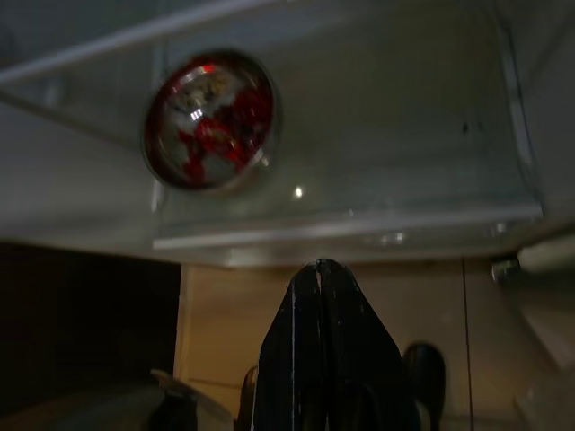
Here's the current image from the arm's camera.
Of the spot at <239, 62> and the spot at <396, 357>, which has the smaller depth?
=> the spot at <396, 357>
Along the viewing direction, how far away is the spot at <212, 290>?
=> approximately 826 mm
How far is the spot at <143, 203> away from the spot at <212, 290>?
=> approximately 371 mm
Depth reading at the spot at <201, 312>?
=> approximately 824 mm
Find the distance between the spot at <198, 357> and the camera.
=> approximately 803 mm
